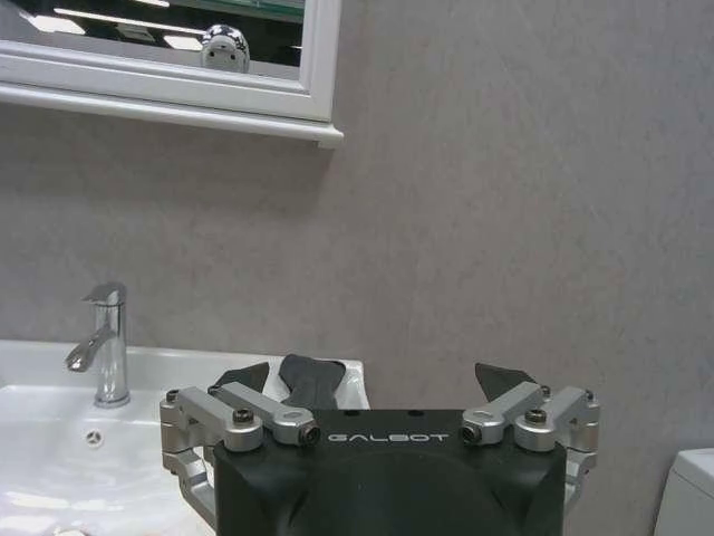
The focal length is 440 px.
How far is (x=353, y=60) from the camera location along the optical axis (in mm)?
705

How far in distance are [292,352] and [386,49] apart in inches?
21.20

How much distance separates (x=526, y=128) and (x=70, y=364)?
2.575ft

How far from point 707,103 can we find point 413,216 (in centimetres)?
57.4

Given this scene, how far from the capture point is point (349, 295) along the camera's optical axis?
0.775m

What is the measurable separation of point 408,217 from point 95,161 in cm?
51.9

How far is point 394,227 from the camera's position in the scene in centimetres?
76.1

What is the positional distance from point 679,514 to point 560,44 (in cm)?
94.2

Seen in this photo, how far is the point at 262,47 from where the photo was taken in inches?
24.33

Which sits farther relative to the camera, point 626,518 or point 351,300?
point 626,518

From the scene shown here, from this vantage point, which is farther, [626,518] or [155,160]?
[626,518]

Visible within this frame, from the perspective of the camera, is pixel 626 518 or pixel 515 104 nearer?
pixel 515 104

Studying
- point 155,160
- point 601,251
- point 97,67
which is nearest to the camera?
point 97,67

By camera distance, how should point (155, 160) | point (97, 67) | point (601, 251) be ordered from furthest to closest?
point (601, 251)
point (155, 160)
point (97, 67)

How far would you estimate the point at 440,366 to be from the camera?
2.682 ft

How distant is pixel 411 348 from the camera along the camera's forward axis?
31.69 inches

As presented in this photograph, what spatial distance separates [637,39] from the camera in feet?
2.447

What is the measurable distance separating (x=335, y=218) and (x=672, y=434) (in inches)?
32.85

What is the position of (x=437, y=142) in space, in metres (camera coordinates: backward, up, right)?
(-0.743, 0.218, 0.147)

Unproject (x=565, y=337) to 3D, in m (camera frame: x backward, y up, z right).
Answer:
(-0.832, -0.131, 0.410)

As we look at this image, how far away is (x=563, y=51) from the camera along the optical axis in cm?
73.6

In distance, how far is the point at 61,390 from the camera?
0.703 m

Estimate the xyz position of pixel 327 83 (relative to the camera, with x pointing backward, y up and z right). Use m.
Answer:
(-0.601, 0.259, -0.033)
